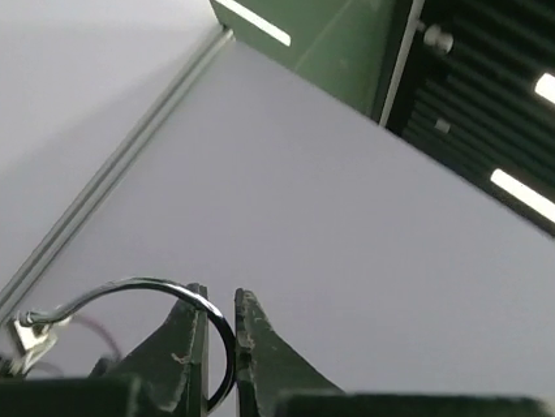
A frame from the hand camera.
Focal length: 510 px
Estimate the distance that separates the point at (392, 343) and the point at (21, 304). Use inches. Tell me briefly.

The Euclidean distance from the point at (392, 343) to the point at (21, 304) measures 24.7 in.

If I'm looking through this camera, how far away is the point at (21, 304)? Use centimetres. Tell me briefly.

From where the picture was taken, the point at (21, 304) is about 84.6 cm away.

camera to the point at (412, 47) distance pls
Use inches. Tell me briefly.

The range from the camera to the point at (412, 47) is 111.7 in.

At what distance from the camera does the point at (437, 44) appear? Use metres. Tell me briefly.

In this image, the depth of the point at (437, 44) is roughly 2.584 m.

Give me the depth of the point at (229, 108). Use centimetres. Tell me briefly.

The distance between the lens and the point at (229, 108) is 91.5 cm.

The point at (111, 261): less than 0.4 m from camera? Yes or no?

no

